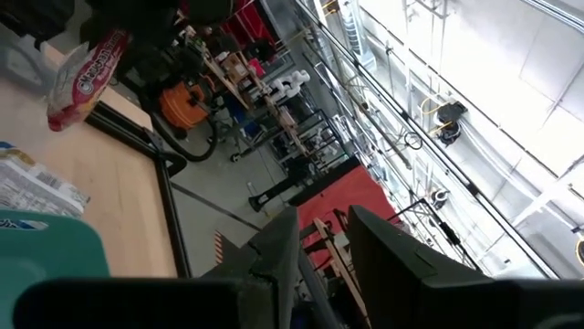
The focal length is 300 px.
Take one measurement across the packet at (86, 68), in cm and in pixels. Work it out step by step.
Real size ≈ 14.0 cm
Opposite edges: (52, 129), (107, 33)
Size in pixels = √((107 - 52)² + (129 - 33)²) = 111 px
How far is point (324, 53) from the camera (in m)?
5.277
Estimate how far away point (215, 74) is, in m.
3.306
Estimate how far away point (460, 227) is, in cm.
422.7
